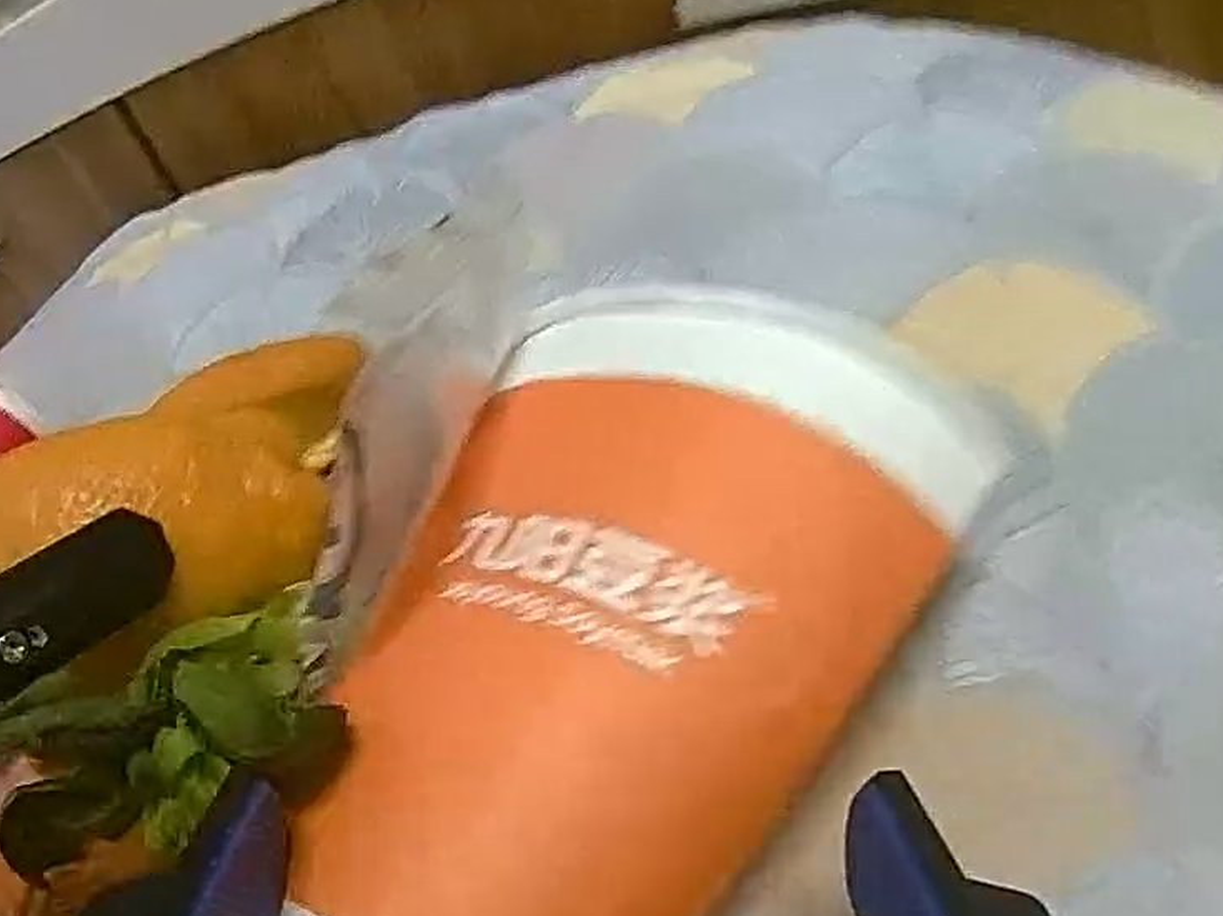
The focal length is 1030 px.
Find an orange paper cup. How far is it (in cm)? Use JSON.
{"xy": [625, 693], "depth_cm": 12.5}
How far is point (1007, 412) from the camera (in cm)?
18.5
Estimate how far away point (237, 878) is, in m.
0.101
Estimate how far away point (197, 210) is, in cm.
35.6
